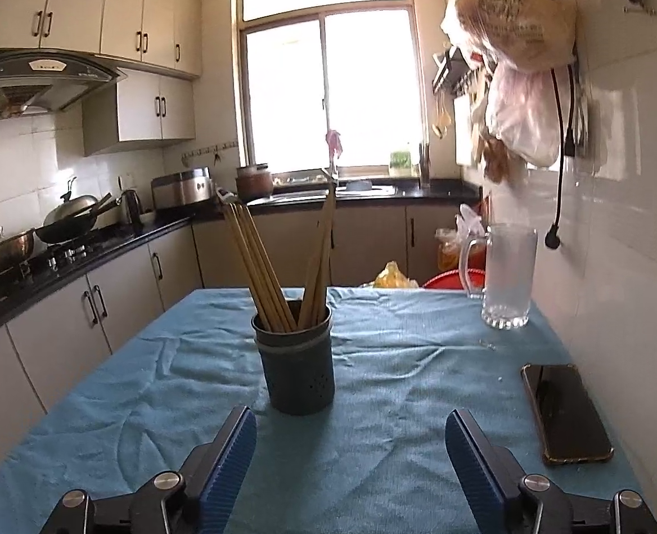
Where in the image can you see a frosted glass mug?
[509, 276]

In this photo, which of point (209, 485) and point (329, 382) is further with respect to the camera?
point (329, 382)

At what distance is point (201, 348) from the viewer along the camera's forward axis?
0.496 meters

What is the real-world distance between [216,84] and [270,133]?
526 mm

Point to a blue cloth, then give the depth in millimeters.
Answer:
(356,524), 208 millimeters

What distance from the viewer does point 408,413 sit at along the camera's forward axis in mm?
329

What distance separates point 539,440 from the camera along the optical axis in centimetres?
25.9

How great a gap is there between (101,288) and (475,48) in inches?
54.18

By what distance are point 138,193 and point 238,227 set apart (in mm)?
2060

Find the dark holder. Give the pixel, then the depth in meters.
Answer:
(296, 363), 0.321 meters

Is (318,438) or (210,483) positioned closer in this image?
(210,483)

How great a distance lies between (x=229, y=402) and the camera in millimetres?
366

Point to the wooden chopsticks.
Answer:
(266, 270)

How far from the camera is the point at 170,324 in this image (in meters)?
0.588

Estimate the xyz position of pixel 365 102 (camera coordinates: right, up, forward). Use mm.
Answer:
(214, 1039, 1977)

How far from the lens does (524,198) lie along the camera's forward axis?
85.5 cm

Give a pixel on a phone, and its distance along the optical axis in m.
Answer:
(567, 414), 0.272 m

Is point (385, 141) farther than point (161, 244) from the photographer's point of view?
Yes

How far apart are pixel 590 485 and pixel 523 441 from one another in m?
0.086

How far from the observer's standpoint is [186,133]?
204.5 cm

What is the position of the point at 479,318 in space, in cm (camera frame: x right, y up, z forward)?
(24.3, -7.8, 51.5)

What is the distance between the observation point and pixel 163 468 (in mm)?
269
